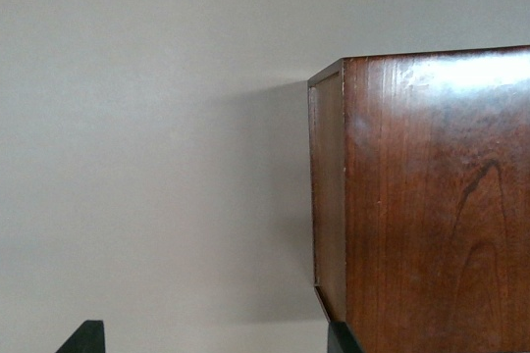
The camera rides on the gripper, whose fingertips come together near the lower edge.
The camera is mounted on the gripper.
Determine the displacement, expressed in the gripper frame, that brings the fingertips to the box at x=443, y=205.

22.9 centimetres right, 3.3 centimetres up, 24.8 centimetres forward

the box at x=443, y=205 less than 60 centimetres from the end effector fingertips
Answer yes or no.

yes

